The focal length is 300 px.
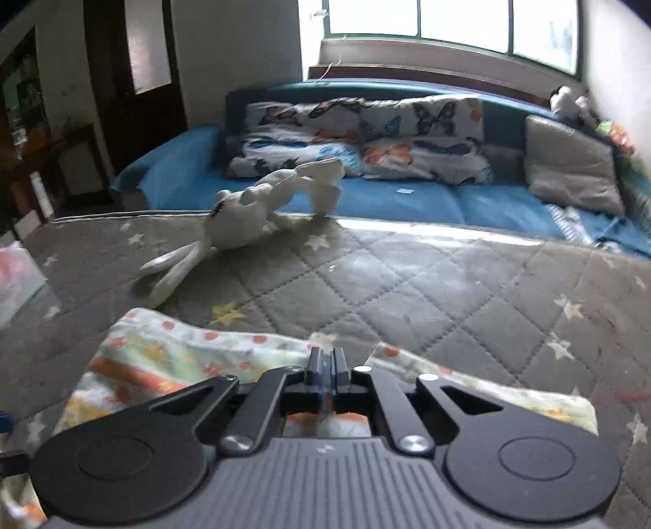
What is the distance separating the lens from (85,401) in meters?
0.142

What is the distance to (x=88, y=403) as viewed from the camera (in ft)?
0.464

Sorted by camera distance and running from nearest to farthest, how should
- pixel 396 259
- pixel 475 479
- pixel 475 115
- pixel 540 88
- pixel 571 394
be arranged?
pixel 475 479 → pixel 571 394 → pixel 396 259 → pixel 475 115 → pixel 540 88

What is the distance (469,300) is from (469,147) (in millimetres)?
1302

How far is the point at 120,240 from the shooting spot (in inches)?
11.83

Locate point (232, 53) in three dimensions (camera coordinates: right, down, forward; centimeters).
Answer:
(-52.5, -127.8, 128.4)

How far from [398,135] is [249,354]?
1.330 m

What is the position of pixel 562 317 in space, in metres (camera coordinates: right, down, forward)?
(0.189, 0.028, 0.186)

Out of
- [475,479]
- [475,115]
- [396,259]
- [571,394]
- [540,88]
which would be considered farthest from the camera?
[540,88]

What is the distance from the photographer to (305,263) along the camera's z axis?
24.8cm

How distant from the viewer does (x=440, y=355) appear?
6.89 inches

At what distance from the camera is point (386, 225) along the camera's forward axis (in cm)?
28.8

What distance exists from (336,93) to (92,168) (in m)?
2.128

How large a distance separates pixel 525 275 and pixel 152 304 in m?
0.318

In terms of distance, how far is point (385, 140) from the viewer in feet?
4.087

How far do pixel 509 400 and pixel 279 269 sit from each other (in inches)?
7.65

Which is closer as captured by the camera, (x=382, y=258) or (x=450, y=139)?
(x=382, y=258)

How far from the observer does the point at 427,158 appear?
1.170 metres

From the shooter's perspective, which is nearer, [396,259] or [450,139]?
[396,259]

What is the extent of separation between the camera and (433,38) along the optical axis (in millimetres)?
1570

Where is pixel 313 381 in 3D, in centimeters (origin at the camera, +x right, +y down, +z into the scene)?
(-0.4, 3.4, 9.9)

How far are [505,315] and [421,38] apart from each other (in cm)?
233.5

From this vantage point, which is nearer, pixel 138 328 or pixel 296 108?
pixel 138 328
